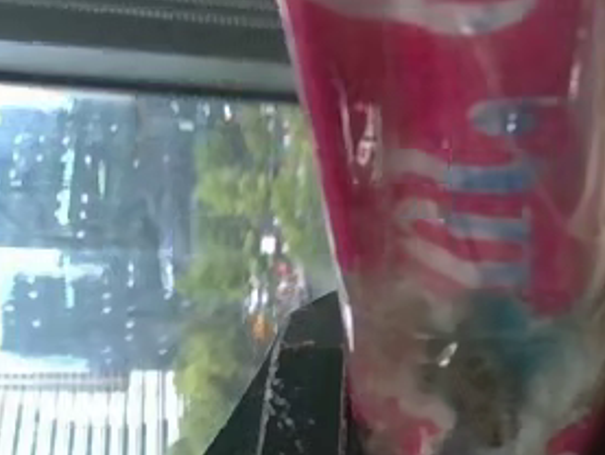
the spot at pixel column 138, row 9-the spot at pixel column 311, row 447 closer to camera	spot at pixel column 311, row 447
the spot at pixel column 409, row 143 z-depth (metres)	0.05
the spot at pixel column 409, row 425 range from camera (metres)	0.06
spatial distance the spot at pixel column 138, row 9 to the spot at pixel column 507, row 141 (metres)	0.93
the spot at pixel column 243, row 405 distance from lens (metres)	0.07
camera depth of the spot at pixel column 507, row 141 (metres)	0.05
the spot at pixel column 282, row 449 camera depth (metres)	0.06
